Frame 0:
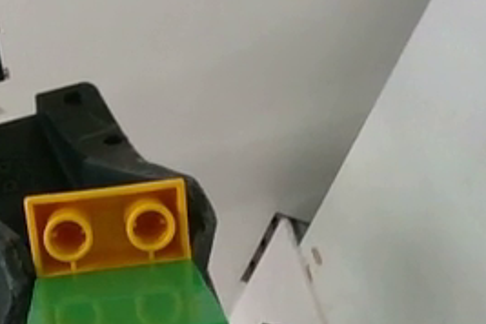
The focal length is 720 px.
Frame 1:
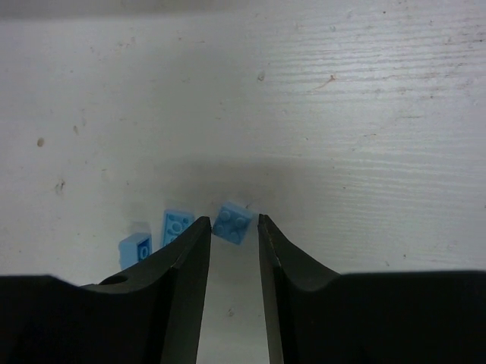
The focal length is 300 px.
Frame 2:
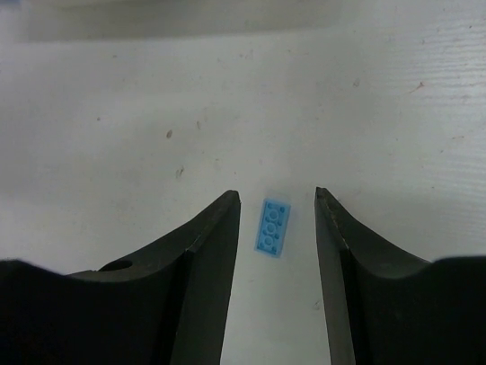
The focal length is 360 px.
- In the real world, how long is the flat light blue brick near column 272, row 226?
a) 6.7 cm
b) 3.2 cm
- b)
